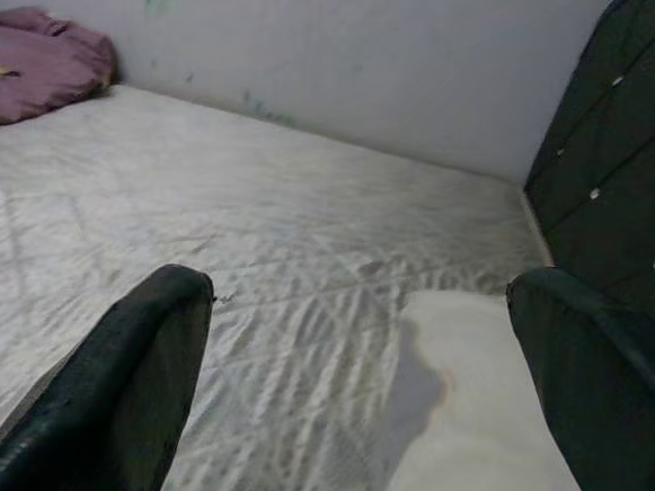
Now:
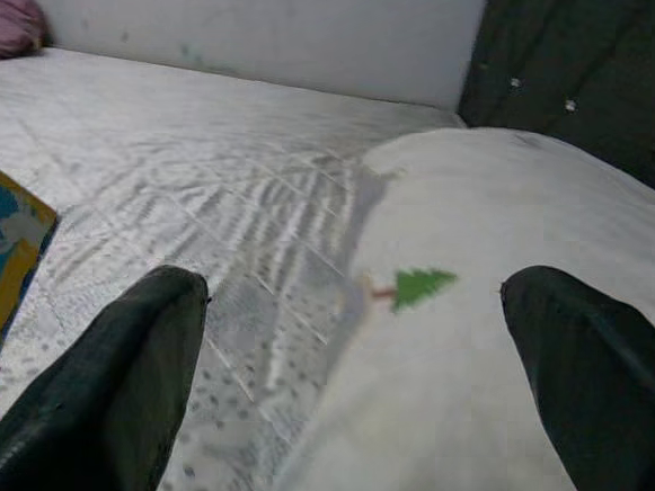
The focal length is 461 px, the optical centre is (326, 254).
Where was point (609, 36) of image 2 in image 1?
out of view
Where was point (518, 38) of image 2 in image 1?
[605, 145]
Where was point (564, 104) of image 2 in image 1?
[652, 261]
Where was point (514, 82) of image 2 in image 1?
[595, 194]
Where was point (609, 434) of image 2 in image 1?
on the gripper
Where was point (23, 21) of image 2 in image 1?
[94, 61]
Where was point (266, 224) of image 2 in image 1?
[297, 377]
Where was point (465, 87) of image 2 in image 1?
[537, 164]
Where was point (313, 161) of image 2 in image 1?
[360, 270]
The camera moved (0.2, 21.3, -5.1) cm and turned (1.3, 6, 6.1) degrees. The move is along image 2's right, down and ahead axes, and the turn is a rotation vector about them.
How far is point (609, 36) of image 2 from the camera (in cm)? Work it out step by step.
In image 1: out of view, so can't triangulate
Depth ≈ 61.2 cm
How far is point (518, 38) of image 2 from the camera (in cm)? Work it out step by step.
In image 1: (605, 145)
Lens distortion: small
Corrected for the turn = (605, 145) rotated by (-1.3, -6, -6.1) degrees = (530, 137)
Disparity in y = 137 − 38 = 99 px
Pixels from centre = 137 − 254 = -117 px
Depth = (focal length × move down − pixels from centre × move ahead) ÷ disparity = (461 × 21.3 − (-117) × (-5.1)) ÷ 99 = (9819.3 − 596.7) ÷ 99 = 9222.6 ÷ 99 = 93.2 cm
